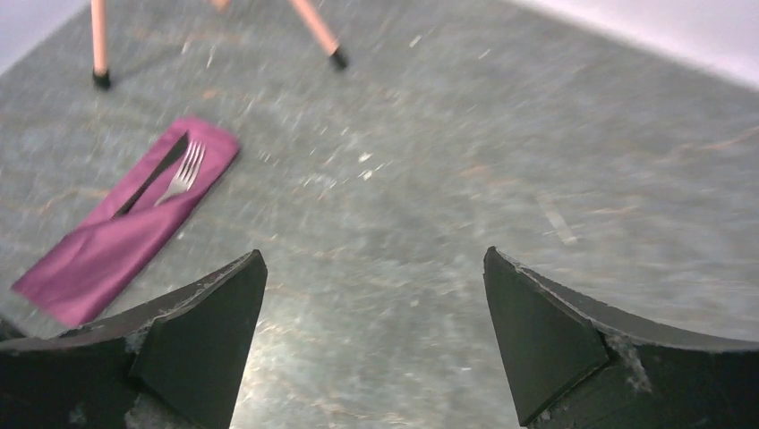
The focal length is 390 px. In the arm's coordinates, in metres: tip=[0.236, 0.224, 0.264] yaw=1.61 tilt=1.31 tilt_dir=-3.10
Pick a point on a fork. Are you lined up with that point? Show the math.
Fork: at (185, 176)
Spot straight below the gripper: (380, 340)
Offset right in the picture ≈ -0.223 m
Offset up in the picture ≈ 0.180 m
Picture right, in the arm's axes = (cos(yaw), sin(yaw)) = (cos(1.61), sin(1.61)) = (-0.039, 0.999)
Picture up, in the arm's axes = (-sin(yaw), cos(yaw)) = (-0.999, -0.039)
Move = offset right · picture right + offset up · picture up = -0.223 · (-0.039, 0.999) + 0.180 · (-0.999, -0.039) = (-0.171, -0.230) m
Target = tip + move = (0.236, 0.224) + (-0.171, -0.230) = (0.065, -0.006) m
Distance to move = √((-0.171)² + (-0.230)²) = 0.287 m
Lined up (within 0.02 m)? 0.287 ≥ 0.02, so no
